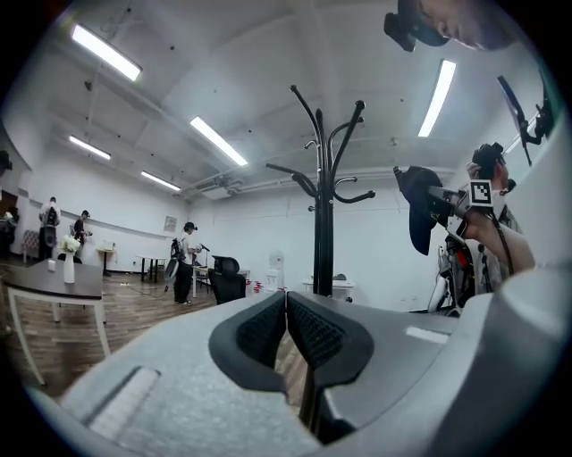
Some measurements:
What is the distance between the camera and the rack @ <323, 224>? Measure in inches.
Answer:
Approx. 13.7 in
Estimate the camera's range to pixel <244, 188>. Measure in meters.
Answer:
Approx. 3.397 m
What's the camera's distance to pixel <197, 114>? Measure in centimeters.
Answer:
Approx. 193.0 cm
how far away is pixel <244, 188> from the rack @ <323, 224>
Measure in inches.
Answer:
Approx. 134.4 in
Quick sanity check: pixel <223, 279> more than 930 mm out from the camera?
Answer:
Yes
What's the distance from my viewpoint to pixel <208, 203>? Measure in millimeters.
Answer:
Approx. 4422 mm
